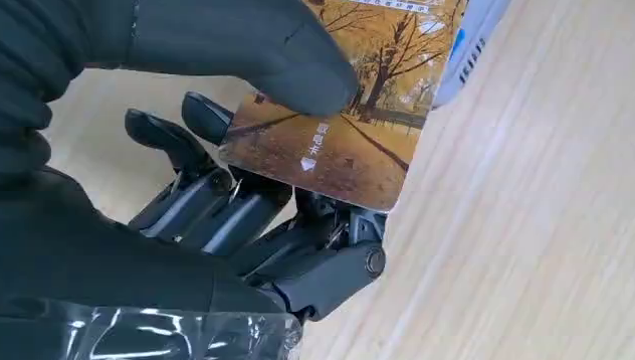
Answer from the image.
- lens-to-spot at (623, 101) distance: 0.19 m.
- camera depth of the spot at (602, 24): 0.19 m.
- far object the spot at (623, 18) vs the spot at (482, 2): The spot at (623, 18).
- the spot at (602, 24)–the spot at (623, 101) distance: 0.04 m.
